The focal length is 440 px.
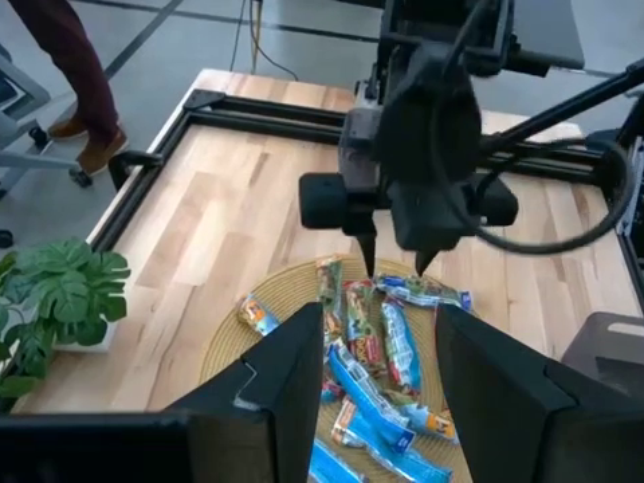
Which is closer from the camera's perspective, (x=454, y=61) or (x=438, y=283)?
(x=454, y=61)

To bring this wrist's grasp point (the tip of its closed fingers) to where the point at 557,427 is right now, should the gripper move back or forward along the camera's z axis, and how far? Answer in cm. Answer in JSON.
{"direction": "back", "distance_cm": 5.4}

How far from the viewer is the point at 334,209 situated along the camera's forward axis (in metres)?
0.353

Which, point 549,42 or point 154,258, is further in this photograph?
point 549,42

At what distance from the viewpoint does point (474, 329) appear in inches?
3.42

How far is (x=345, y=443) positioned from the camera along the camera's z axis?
1.438 ft

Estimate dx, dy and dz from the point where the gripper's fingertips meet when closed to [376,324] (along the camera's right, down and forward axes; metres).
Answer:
(0.053, 0.082, 0.426)

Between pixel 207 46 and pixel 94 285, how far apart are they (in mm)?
2322

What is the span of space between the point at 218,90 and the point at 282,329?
80.9cm

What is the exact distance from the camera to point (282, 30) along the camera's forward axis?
8.293 feet

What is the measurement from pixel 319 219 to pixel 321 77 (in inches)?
80.55

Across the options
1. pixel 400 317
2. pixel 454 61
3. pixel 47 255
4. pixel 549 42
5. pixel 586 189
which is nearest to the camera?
pixel 454 61

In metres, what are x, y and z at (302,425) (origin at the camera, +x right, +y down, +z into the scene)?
(-0.003, 0.033, 0.078)

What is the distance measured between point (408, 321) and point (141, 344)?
0.319 metres

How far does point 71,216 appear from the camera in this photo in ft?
5.391

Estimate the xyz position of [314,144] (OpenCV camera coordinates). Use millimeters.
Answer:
(-12, -168, 752)

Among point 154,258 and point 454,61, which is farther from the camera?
point 154,258

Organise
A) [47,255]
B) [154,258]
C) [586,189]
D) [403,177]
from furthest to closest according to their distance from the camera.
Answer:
[586,189], [154,258], [47,255], [403,177]

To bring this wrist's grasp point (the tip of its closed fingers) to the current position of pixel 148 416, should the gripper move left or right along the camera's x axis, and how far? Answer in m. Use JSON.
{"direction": "left", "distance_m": 0.029}

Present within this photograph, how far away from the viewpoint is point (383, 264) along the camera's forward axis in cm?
59.1

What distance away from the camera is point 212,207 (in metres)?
0.649

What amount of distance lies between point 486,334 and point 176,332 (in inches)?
19.31

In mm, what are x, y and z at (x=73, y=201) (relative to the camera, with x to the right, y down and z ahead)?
(-947, -151, 1690)

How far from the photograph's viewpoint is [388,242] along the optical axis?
62.1cm

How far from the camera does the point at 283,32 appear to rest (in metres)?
2.517

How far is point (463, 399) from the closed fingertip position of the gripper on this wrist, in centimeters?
2.9

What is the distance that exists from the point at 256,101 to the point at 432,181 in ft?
1.980
